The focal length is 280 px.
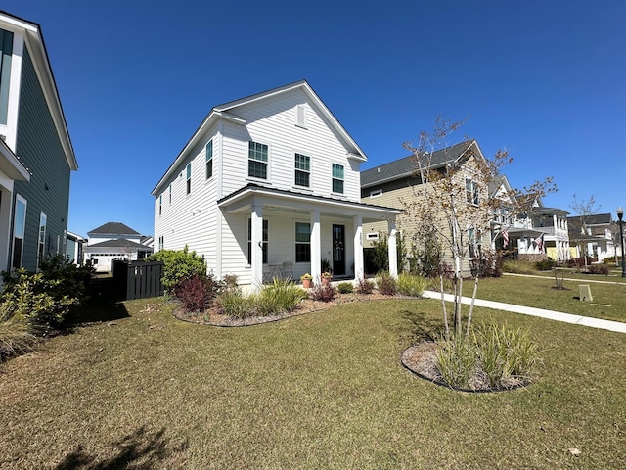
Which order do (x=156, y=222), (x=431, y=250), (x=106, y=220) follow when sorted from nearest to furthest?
(x=431, y=250)
(x=156, y=222)
(x=106, y=220)

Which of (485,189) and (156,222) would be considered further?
(156,222)

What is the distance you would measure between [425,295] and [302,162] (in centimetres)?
802

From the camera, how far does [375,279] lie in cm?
1184

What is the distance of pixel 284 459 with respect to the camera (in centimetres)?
238

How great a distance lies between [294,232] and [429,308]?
7.07 metres

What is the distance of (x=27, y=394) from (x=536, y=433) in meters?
5.76

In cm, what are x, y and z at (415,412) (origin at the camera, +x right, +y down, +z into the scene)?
(114, 198, 308)

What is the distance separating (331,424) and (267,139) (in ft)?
37.6

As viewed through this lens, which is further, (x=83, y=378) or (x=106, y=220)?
(x=106, y=220)

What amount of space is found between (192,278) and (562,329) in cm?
1045

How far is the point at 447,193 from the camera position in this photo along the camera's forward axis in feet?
15.5

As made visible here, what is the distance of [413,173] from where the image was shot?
5.69m

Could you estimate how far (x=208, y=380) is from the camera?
3844 millimetres

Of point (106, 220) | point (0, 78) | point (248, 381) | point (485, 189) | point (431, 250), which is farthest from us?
point (106, 220)

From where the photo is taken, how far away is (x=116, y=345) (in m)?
5.24

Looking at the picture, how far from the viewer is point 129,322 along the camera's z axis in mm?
6836

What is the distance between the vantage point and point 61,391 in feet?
11.6

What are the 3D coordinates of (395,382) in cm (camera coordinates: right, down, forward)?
(113, 201, 378)

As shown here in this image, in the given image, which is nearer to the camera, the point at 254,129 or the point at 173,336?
the point at 173,336

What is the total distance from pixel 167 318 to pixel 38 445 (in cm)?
479

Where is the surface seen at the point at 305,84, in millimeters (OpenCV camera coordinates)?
(-354, -7238, 13359)

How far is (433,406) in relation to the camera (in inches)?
126
